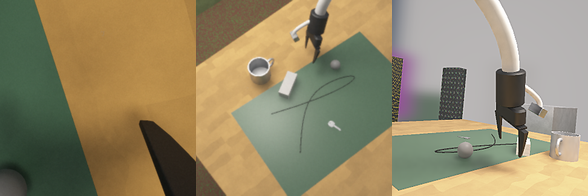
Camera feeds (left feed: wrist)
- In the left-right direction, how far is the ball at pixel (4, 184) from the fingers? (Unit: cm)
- Left by 5.3 centimetres
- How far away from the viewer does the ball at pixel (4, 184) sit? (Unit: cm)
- ~16.0 centimetres
